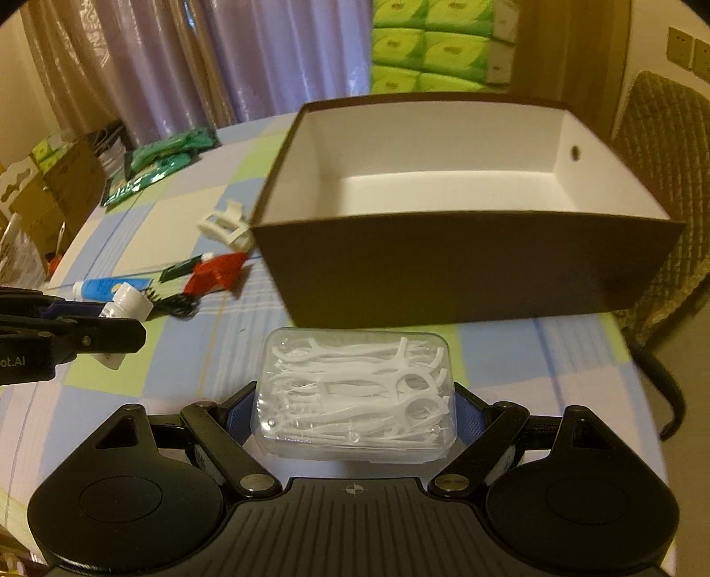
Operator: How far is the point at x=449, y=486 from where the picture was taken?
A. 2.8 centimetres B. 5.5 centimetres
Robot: B
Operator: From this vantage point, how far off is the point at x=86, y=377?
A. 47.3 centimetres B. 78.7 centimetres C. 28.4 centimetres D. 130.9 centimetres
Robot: C
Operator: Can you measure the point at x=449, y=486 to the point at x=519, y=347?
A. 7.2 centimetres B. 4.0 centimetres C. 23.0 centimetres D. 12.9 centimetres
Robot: C
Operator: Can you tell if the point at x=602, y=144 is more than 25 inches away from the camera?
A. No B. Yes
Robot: A
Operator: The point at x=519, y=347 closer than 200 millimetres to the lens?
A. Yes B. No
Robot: B
